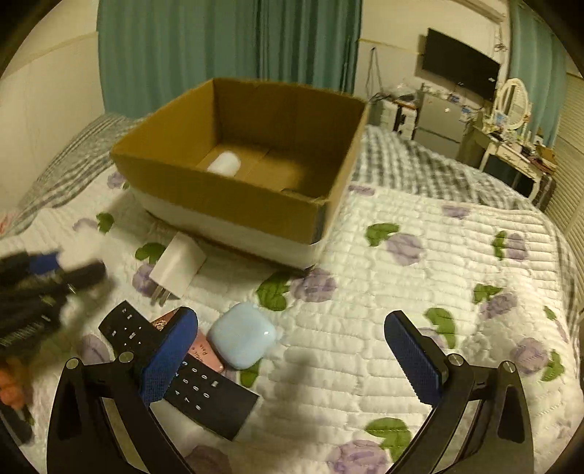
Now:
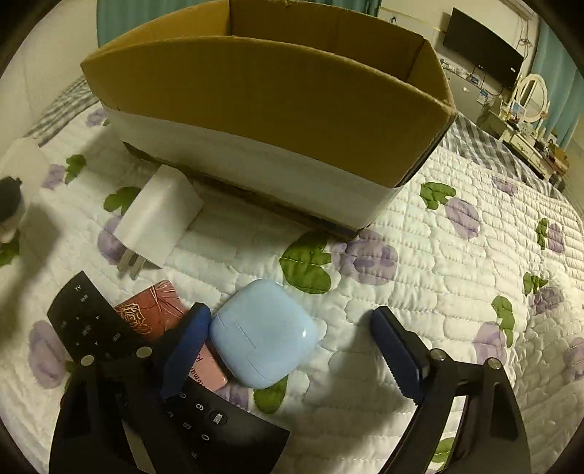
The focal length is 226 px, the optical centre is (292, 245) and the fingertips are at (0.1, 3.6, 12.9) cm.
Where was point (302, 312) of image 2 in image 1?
[266, 321]
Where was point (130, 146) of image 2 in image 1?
[152, 214]
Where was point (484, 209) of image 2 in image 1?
[429, 237]
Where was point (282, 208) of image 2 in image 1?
[256, 257]
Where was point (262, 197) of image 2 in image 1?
[241, 251]
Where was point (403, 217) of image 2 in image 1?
[346, 255]
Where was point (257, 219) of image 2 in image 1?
[241, 265]
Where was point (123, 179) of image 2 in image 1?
[147, 236]
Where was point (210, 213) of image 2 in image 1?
[211, 261]
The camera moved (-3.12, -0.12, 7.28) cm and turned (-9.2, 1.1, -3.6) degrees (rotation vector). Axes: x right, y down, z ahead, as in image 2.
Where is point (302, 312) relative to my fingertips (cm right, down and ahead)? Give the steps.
In image 1: (266, 321)
Lens distortion: small
With the camera's turn undone = (266, 321) rotated by (9.2, -1.1, 3.6) degrees = (259, 281)
Disparity in x = 259 - 302 = -43 px
Pixels from centre = 259 - 292 = -33 px
Depth = (focal length * move right - pixels from centre * move ahead) / disparity = (226 * (-3.12) - (-33) * 7.28) / (-43) = (-705.12 - (-240.24)) / (-43) = -464.88 / (-43) = 10.8 cm
Right of the camera = (x - centre x) * depth / focal length = (302 - 292) * 10.8 / 226 = 0.5 cm
Down from the camera = (y - centre y) * depth / focal length = (312 - 245) * 10.8 / 226 = 3.2 cm
Offset = (right, down, depth) - fingertips = (0.5, 3.2, 10.8) - (0.1, 3.6, 12.9) = (0.4, -0.4, -2.1) cm
Between the fingers? yes
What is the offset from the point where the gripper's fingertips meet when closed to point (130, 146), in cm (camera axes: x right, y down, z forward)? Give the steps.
In image 1: (152, 214)
Lens distortion: too large to triangulate
Depth by eye ≈ 14.1 cm
Right of the camera ≈ -13.7 cm
Down from the camera ≈ -8.4 cm
Offset = (right, down, depth) - fingertips = (-13.7, -8.4, 14.1) - (0.1, 3.6, 12.9) = (-13.8, -12.0, 1.2) cm
Between the fingers? no
